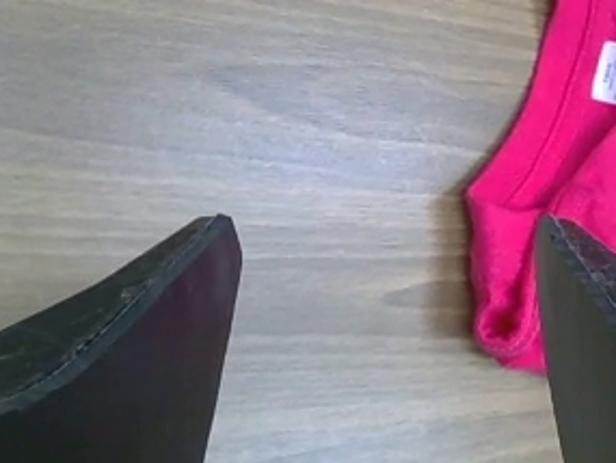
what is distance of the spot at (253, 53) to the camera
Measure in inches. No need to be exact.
It's 11 in away.

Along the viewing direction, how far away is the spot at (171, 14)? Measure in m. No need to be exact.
It's roughly 0.26 m from the lens.

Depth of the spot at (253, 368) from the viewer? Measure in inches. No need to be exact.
I'd say 11 in.

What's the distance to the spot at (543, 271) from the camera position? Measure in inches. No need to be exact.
Depth: 5 in.

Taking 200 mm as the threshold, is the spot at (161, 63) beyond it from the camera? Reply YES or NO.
YES

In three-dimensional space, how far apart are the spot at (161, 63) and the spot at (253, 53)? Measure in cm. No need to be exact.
My estimate is 3 cm.

